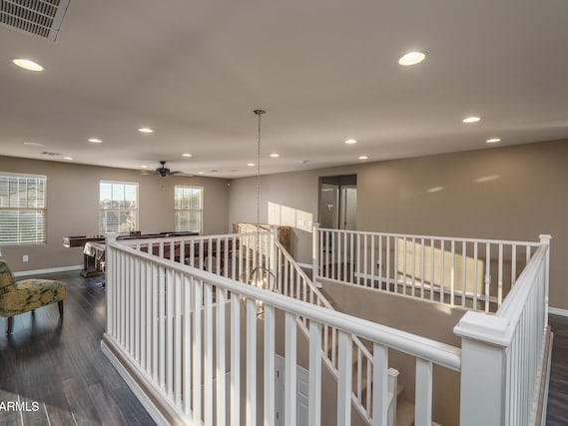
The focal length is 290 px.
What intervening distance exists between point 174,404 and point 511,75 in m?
3.30

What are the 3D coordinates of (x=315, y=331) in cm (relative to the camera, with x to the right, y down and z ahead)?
(12, 43, 106)

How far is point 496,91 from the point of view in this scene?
2.41 meters

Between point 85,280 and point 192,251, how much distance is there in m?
4.07

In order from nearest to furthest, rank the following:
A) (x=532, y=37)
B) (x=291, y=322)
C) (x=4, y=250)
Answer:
(x=291, y=322), (x=532, y=37), (x=4, y=250)

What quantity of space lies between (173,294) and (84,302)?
3536 mm

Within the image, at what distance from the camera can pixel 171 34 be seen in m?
1.71

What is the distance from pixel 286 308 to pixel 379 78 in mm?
1911

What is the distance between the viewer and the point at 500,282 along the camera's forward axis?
11.4 feet

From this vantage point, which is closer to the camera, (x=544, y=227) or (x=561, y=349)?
(x=561, y=349)

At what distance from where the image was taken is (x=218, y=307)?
1.47 m

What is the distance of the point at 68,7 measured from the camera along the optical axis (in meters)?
1.48

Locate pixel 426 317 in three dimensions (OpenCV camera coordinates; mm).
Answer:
(1876, 1377, 3796)

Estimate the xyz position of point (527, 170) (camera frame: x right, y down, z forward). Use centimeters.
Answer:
(373, -66, 441)

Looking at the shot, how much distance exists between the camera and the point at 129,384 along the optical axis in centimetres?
233

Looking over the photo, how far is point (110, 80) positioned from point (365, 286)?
4012 mm

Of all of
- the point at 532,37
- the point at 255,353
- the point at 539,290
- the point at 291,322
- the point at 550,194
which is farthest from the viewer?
the point at 550,194

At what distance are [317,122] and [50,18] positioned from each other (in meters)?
2.43

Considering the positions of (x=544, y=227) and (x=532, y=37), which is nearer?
(x=532, y=37)

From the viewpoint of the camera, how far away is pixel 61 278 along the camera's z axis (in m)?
5.92

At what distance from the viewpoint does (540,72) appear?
2072 millimetres

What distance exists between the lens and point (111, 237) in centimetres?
284

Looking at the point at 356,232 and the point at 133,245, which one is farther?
the point at 356,232
